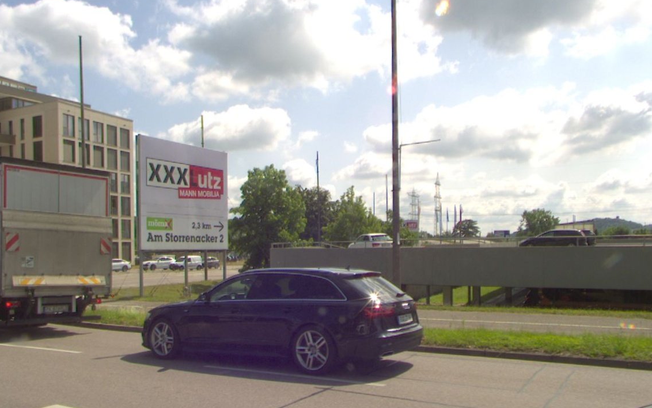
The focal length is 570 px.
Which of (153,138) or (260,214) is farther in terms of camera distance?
(260,214)

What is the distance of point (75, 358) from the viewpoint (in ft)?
29.8

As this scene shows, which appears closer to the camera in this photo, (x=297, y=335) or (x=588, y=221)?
(x=297, y=335)

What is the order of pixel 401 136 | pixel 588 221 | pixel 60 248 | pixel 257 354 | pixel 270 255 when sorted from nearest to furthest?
1. pixel 257 354
2. pixel 60 248
3. pixel 401 136
4. pixel 270 255
5. pixel 588 221

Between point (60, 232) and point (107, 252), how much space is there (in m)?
1.25

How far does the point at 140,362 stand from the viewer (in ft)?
28.4

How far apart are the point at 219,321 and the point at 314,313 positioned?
5.61ft

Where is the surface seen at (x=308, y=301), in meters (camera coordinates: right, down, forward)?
(-0.25, 1.33, 7.94)

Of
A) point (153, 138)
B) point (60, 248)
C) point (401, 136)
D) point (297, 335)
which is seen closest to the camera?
point (297, 335)

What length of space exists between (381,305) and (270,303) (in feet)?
5.37

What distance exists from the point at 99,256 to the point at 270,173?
25.8 metres

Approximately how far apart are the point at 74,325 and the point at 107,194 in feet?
12.2

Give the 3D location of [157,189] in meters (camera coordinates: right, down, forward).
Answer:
(-6.62, -0.52, 22.07)

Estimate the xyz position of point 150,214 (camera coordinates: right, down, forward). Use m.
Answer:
(-6.80, 0.37, 21.63)

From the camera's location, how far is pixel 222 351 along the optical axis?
8429 millimetres

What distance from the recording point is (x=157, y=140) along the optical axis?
22.2 metres

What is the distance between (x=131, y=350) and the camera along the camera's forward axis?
9.94 m

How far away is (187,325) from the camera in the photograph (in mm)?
8793

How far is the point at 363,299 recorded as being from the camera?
7.59 meters

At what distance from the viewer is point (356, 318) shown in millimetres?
7435

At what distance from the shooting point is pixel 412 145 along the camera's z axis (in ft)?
50.6

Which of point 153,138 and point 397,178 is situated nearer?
point 397,178

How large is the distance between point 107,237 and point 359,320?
8212mm
